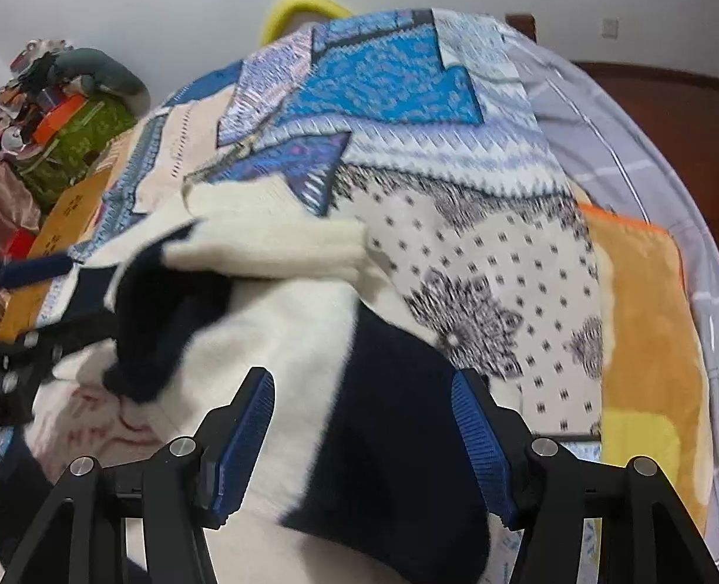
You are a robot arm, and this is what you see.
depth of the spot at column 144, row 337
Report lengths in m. Roughly 0.188 m from the viewpoint.
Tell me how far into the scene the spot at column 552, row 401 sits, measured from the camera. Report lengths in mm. Approximately 222 mm.
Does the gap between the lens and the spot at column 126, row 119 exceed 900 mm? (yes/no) Yes.
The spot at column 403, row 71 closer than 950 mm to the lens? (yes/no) Yes.
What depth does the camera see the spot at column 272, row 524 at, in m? Close to 0.142 m.
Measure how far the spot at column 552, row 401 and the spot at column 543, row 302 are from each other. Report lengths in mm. That's roughly 76 mm.
